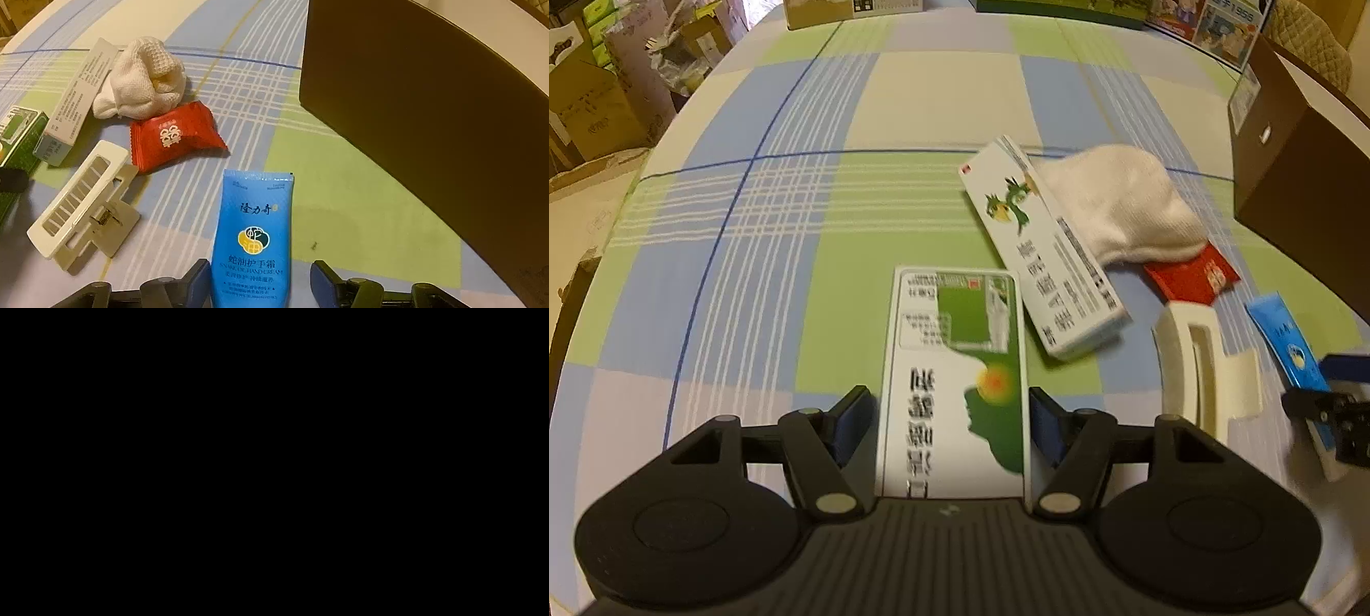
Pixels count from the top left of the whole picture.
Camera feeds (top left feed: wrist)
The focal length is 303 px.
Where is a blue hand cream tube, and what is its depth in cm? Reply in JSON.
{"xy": [251, 250], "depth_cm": 13.8}
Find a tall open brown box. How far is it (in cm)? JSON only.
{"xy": [422, 118], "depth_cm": 14.8}
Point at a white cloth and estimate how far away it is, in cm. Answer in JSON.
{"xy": [145, 82], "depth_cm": 18.3}
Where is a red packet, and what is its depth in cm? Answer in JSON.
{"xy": [177, 141], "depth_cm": 19.2}
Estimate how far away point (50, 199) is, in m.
0.190
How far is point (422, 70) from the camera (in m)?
0.129
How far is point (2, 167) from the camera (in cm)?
15.6
